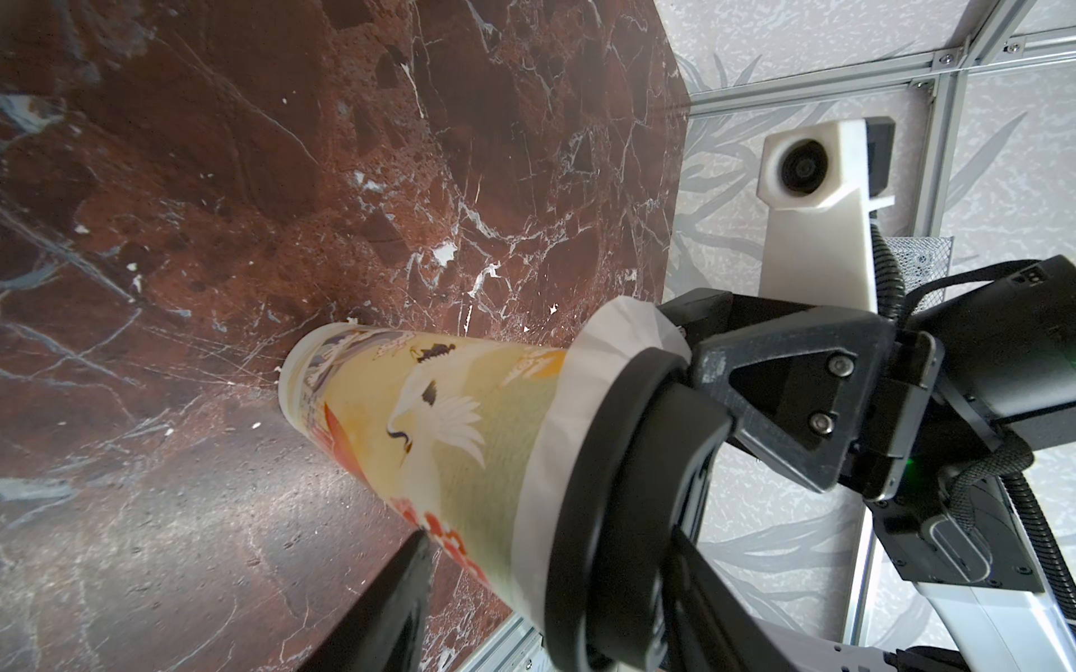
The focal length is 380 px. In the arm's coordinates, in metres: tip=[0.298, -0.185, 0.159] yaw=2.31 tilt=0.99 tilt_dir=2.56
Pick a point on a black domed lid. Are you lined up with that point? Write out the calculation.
Black domed lid: pixel (612, 494)
Going straight down, the gripper lands at: (336, 437)
Offset right in the picture ≈ -0.001 m
Offset up in the picture ≈ 0.023 m (measured parallel to the ground, though from here the point appears below the landing spot)
Picture right, in the arm's axes = (cos(yaw), sin(yaw)) = (cos(2.31), sin(2.31)) = (-0.674, 0.739)
Picture up, in the arm's axes = (-sin(yaw), cos(yaw)) = (-0.739, -0.674)
Move = offset right × picture right + offset up × picture up = -0.001 × (-0.674, 0.739) + 0.023 × (-0.739, -0.674) = (-0.016, -0.016) m
New position = tip + move = (0.298, -0.185) + (-0.016, -0.016) = (0.282, -0.201) m
Distance to move = √((-0.016)² + (-0.016)²) = 0.023 m
Lined up (within 0.02 m)? 0.023 ≥ 0.02, so no
